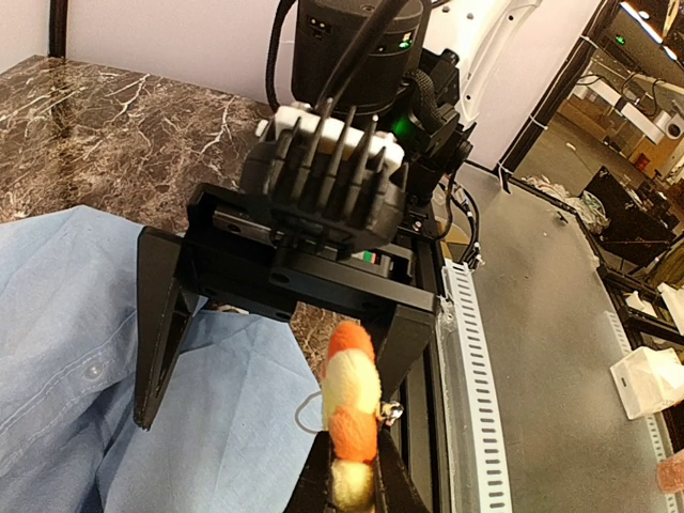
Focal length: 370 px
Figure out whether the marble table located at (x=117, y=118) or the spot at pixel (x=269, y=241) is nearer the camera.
the spot at pixel (x=269, y=241)
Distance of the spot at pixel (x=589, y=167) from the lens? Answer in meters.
3.878 m
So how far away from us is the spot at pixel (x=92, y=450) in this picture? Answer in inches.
6.4 in
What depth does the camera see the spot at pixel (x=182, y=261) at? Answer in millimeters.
137 mm
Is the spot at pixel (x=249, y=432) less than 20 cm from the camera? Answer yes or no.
no
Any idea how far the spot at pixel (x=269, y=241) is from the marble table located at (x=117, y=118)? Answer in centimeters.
44.9 cm
